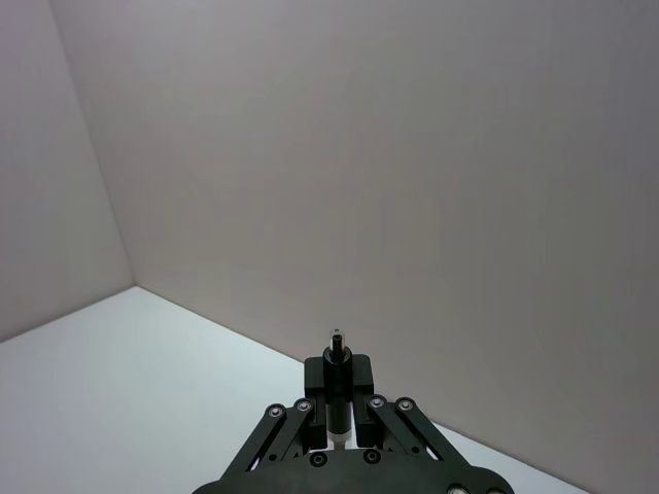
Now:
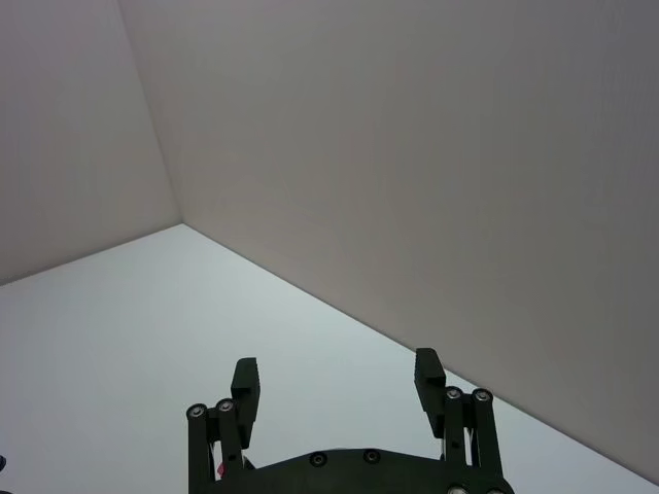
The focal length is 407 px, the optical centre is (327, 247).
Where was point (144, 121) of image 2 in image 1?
[98, 189]
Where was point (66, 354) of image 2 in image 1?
[34, 435]
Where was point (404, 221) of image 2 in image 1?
[367, 286]
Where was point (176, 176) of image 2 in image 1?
[130, 239]
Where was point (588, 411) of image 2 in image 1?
[524, 431]
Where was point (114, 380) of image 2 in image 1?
[96, 456]
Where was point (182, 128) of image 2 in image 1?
[141, 196]
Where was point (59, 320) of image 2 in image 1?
[17, 399]
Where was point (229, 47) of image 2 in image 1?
[198, 134]
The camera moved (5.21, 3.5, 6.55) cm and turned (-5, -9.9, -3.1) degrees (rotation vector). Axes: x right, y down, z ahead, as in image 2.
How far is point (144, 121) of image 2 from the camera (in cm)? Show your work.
Match in image 1: (98, 189)
Lens distortion: small
With the camera's turn undone = (98, 189) rotated by (5, 9.9, 3.1) degrees = (184, 148)
Parallax in x = 184 - 144 = 40 px
Pixels from centre = 184 - 327 = -143 px
Depth = (focal length * move right - pixels from centre * move ahead) / parallax = (407 * 5.21 - (-143) * 6.55) / 40 = (2120.47 - (-936.65)) / 40 = 3057.12 / 40 = 76.4 cm
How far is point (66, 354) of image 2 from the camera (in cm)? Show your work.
Match in image 1: (34, 435)
Lens distortion: small
With the camera's turn undone = (34, 435) rotated by (5, 9.9, 3.1) degrees = (130, 365)
Parallax in x = 130 - 66 = 64 px
Pixels from centre = 130 - 327 = -197 px
Depth = (focal length * move right - pixels from centre * move ahead) / parallax = (407 * 5.21 - (-197) * 6.55) / 64 = (2120.47 - (-1290.35)) / 64 = 3410.82 / 64 = 53.3 cm
